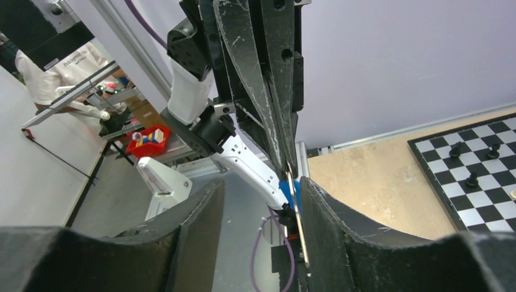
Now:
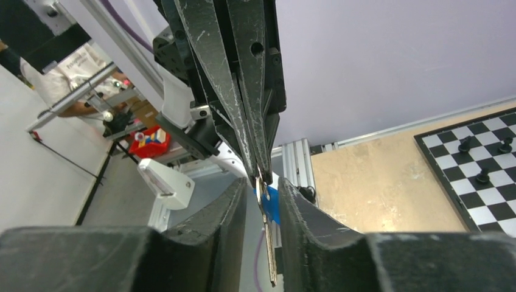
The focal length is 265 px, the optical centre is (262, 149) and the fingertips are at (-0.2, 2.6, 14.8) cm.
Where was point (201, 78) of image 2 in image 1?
[230, 78]
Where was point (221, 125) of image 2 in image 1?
[244, 122]
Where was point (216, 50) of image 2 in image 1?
[249, 54]
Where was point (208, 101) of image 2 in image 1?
[233, 99]
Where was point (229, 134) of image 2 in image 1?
[253, 131]
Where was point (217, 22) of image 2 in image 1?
[252, 29]
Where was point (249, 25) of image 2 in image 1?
[280, 32]
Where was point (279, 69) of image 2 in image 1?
[300, 72]
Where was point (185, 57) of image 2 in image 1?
[216, 58]
